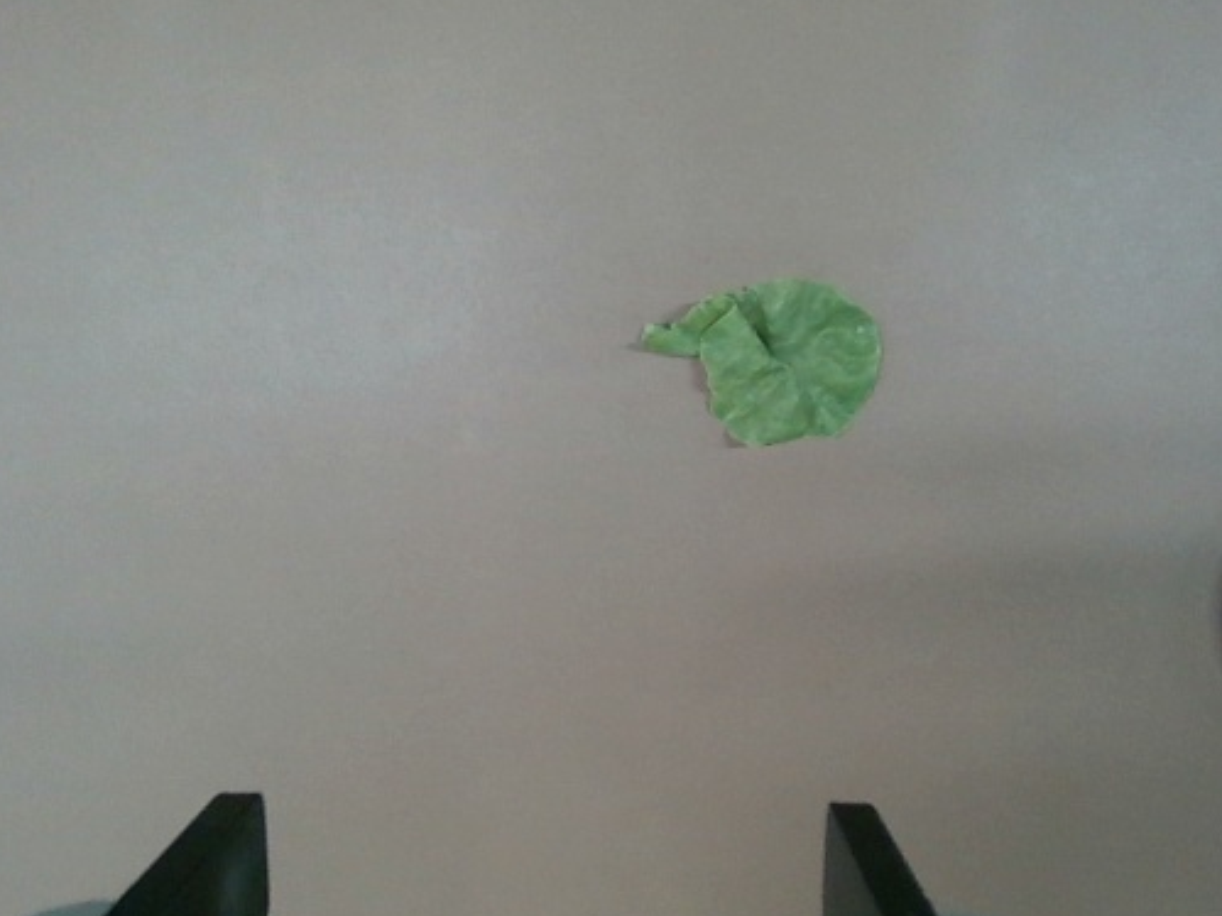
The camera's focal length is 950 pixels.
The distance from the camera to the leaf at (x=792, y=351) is 610 mm.
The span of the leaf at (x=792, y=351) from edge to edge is 118 mm.
